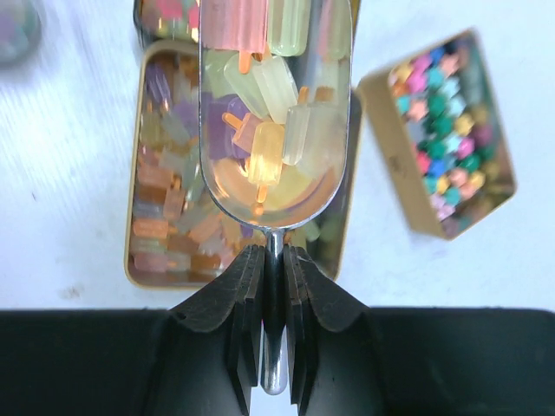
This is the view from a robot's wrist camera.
### I'm trying to tell which is farther from the camera, the spot at pixel (179, 248) or the spot at pixel (352, 282).
The spot at pixel (352, 282).

### whats closer to the camera the spot at pixel (310, 147) or the spot at pixel (387, 277)
The spot at pixel (310, 147).

### The spot at pixel (173, 297) and the spot at pixel (162, 81): which of them is farther from the lens?
The spot at pixel (173, 297).

### Let me know the depth of the spot at pixel (125, 34). Answer in centimetres. Round it. Spell it out.
Twenty-seven centimetres.

